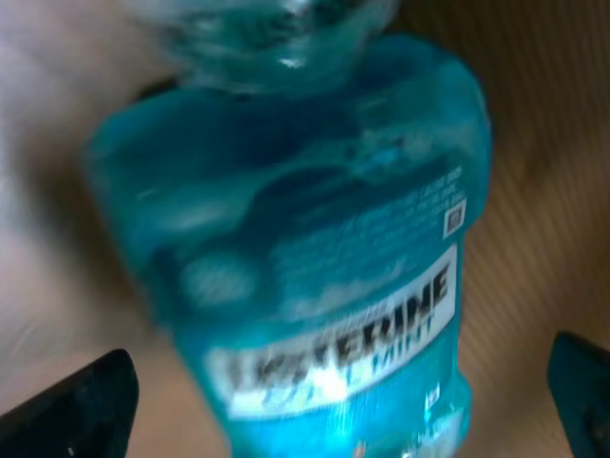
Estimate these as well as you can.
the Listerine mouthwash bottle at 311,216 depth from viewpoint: 7.8 cm
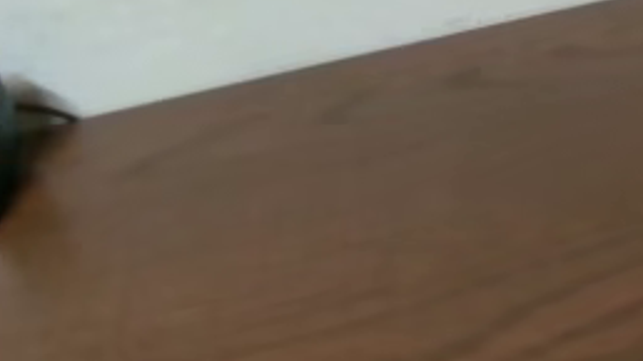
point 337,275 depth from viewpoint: 38.5 cm
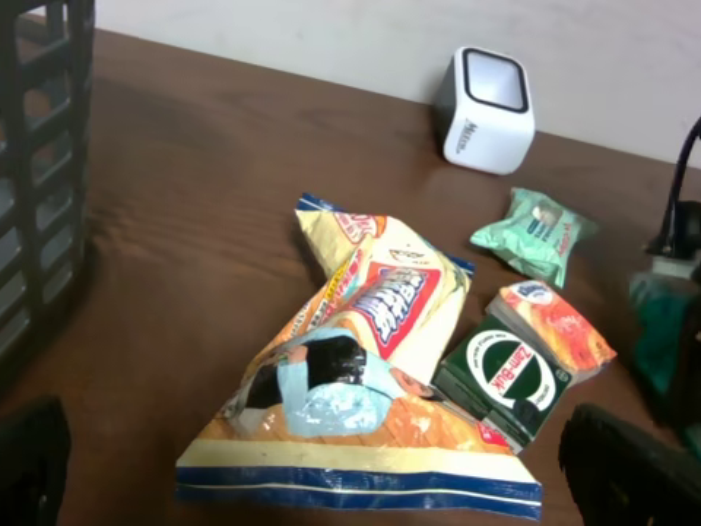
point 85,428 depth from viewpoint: 21.5 cm
